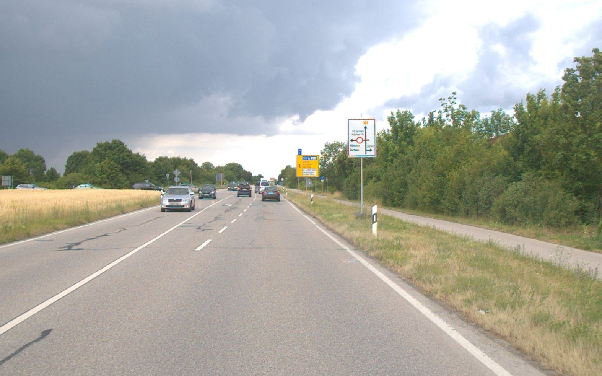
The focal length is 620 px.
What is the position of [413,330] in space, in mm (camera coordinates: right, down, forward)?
(1214, 1462, 6705)

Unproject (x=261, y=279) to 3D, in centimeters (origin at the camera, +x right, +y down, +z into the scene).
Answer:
(-65, 143, 1013)

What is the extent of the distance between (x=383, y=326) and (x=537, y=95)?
25.5m

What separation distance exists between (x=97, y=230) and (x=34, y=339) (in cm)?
1639

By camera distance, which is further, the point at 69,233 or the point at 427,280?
the point at 69,233

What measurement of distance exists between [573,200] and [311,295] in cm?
1786

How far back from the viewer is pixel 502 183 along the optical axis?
2858cm

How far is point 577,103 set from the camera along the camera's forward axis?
2400 centimetres

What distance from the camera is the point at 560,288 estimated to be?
340 inches

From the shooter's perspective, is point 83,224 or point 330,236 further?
point 83,224

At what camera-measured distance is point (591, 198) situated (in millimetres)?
24680

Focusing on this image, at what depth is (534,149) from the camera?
28394 millimetres

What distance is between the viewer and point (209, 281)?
9808 mm

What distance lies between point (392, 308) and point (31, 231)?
1504cm

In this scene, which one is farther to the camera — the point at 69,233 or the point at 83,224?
the point at 83,224

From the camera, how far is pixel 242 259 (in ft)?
42.3

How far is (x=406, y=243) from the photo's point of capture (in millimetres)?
14658

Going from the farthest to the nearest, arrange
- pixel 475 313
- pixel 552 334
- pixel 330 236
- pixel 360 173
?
pixel 360 173 > pixel 330 236 > pixel 475 313 > pixel 552 334

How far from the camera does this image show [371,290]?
9159 millimetres

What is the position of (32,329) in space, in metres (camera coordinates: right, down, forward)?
(-2.84, 1.43, 6.45)

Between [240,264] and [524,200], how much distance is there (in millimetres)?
16373

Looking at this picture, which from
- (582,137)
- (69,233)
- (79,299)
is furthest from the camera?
(582,137)

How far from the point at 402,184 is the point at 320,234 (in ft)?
90.8
